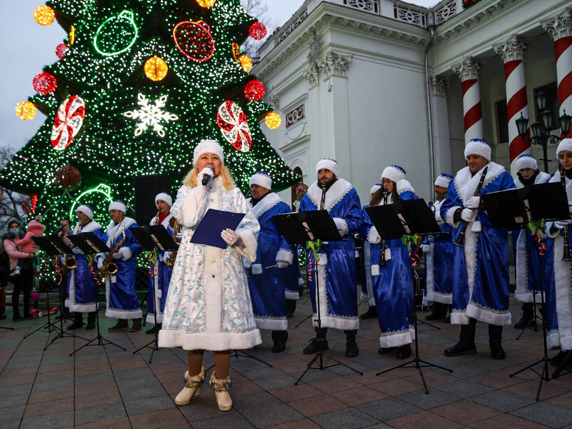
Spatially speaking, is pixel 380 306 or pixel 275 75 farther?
pixel 275 75

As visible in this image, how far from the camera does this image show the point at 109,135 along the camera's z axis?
36.0 ft

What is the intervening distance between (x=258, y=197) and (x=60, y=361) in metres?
3.37

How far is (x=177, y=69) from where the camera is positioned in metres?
11.5

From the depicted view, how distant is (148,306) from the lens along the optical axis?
7.68m

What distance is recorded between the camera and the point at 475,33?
19.5m

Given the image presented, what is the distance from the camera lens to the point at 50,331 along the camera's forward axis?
7721mm

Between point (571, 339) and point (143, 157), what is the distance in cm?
958

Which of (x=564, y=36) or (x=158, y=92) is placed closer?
(x=158, y=92)

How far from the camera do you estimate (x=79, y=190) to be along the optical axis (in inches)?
436

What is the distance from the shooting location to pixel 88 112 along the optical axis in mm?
10913

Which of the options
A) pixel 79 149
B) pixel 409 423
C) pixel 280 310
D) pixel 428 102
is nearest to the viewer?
pixel 409 423

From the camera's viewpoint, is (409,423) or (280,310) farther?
(280,310)

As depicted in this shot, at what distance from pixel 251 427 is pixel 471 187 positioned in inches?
139

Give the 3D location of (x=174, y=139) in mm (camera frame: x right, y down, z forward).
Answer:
(-2775, -1870, 11223)

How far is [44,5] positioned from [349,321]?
11.7 metres

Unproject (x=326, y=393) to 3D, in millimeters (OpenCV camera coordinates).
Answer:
(364, 1596, 3980)

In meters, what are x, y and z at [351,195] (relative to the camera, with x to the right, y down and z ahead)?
(0.83, -0.24, 5.58)

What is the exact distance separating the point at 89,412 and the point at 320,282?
112 inches

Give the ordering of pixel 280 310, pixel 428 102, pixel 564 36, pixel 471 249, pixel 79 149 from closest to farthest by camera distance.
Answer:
1. pixel 471 249
2. pixel 280 310
3. pixel 79 149
4. pixel 564 36
5. pixel 428 102

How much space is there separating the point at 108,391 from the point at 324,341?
8.13ft

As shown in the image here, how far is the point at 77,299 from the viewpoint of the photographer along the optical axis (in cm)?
804

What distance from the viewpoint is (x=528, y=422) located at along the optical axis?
10.2 ft
